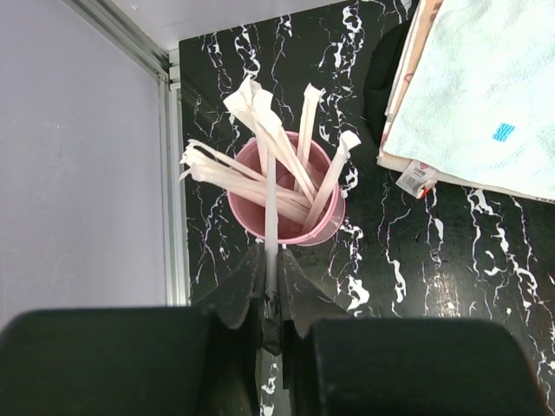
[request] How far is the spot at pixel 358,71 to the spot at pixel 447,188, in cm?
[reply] Approximately 20.0 cm
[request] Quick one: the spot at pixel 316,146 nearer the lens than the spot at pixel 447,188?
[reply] Yep
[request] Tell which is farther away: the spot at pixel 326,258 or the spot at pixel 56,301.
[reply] The spot at pixel 326,258
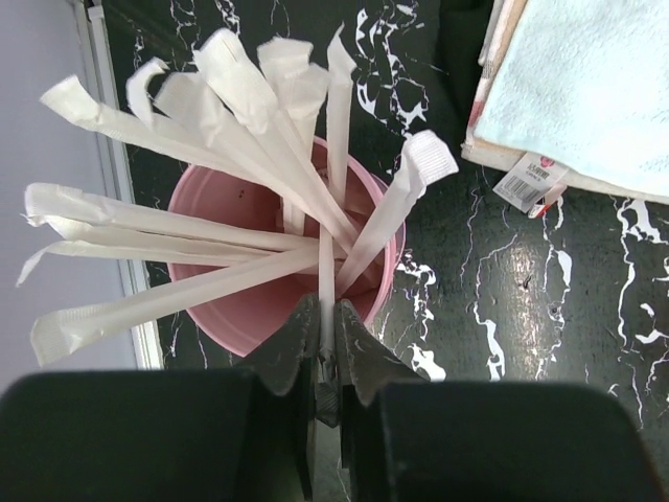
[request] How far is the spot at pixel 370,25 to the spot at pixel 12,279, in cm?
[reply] Approximately 33.5 cm
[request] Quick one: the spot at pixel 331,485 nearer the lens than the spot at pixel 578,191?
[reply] Nope
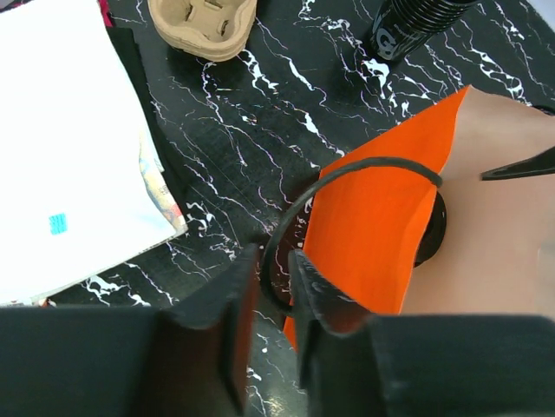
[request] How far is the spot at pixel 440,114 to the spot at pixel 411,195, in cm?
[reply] Approximately 5.1 cm
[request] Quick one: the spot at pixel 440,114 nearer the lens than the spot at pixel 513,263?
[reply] Yep
